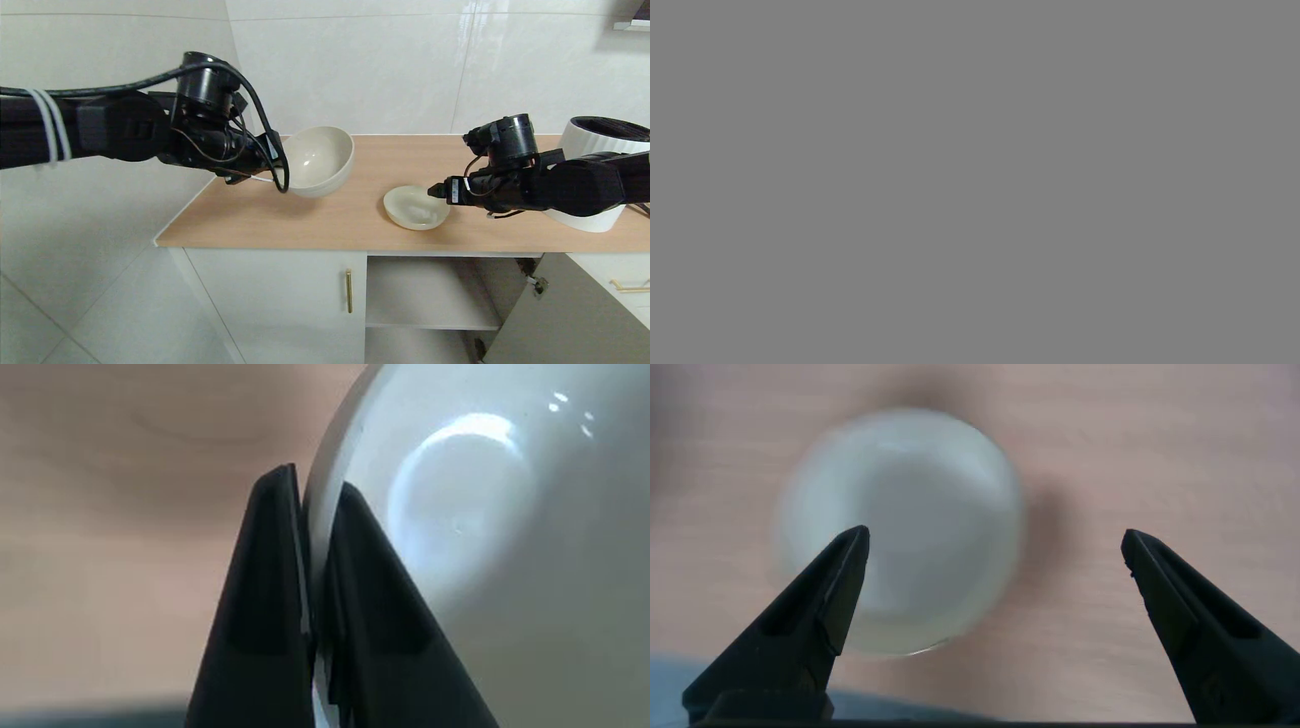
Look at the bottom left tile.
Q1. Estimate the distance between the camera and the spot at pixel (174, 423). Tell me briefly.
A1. Estimated at 22.8 centimetres.

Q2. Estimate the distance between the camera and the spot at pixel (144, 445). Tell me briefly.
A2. Estimated at 22.1 centimetres.

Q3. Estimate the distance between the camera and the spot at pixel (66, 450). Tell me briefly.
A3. Estimated at 20.5 centimetres.

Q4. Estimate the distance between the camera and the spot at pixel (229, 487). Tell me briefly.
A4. Estimated at 24.3 centimetres.

